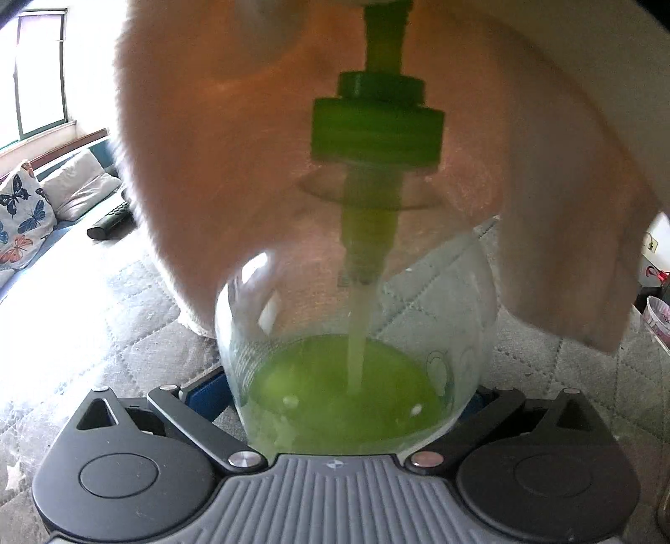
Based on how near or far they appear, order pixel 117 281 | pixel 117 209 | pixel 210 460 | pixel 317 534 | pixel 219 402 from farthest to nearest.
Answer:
pixel 117 209 → pixel 117 281 → pixel 219 402 → pixel 210 460 → pixel 317 534

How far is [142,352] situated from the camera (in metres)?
0.167

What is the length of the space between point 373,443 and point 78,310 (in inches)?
10.14

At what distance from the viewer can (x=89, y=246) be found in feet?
0.942

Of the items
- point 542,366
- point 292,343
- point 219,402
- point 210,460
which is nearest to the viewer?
point 210,460

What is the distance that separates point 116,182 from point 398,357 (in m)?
2.289

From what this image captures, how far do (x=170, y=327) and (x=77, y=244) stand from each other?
263 millimetres

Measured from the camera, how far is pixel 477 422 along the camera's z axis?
73mm

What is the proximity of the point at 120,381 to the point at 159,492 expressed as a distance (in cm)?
14.1

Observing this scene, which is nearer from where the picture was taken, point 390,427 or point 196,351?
point 390,427

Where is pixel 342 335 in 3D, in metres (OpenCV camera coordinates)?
(0.001, 0.010, 0.080)

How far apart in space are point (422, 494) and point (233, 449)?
4.4 centimetres

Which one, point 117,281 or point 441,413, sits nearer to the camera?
point 441,413

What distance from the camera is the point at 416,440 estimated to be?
0.087 m

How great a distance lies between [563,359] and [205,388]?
0.670 feet

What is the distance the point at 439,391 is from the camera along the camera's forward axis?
3.38 inches

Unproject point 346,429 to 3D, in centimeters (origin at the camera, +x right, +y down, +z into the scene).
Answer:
(0.3, 3.7, 8.1)

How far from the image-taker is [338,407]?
81 millimetres

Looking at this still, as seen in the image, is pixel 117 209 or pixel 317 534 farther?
pixel 117 209

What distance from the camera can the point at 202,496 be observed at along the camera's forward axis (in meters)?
0.046

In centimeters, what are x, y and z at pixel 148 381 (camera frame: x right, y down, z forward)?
(-10.8, 5.0, 15.1)

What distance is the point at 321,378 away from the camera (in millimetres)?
81

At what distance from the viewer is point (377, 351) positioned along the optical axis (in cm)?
8.0
